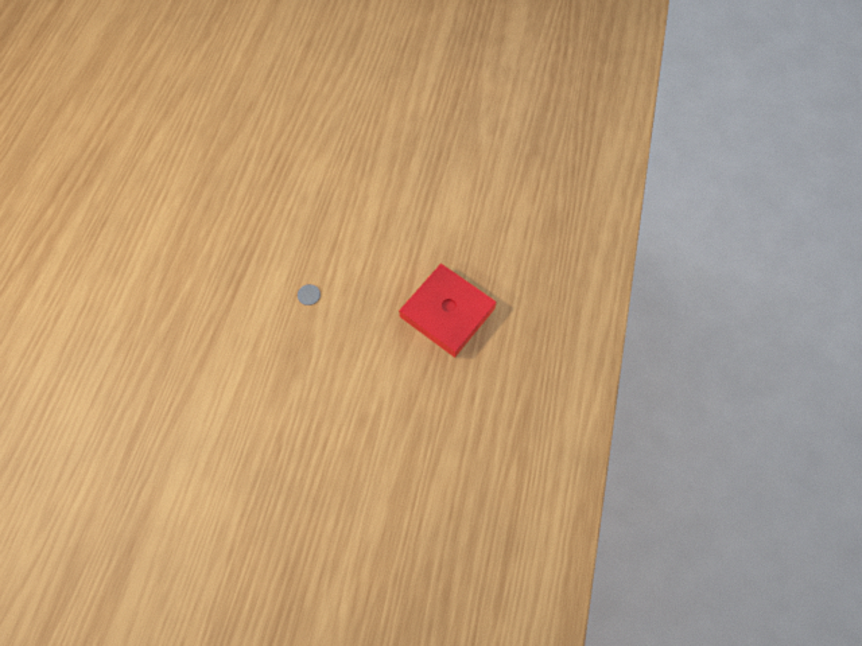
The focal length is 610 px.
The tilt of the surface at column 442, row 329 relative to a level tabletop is 0 deg.
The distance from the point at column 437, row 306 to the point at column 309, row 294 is 12.1 centimetres.
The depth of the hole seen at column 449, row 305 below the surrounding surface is 0.4 centimetres.
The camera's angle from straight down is 22 deg.
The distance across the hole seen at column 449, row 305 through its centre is 1.3 centimetres.
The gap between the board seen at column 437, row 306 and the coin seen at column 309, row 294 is 7.7 centimetres.
